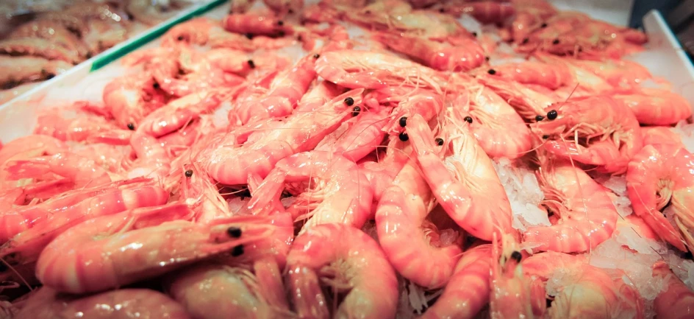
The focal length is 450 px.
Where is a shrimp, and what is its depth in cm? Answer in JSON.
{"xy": [140, 247], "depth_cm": 22.4}
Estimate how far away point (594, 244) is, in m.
0.288
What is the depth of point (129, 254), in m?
0.221
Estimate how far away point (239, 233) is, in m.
0.235
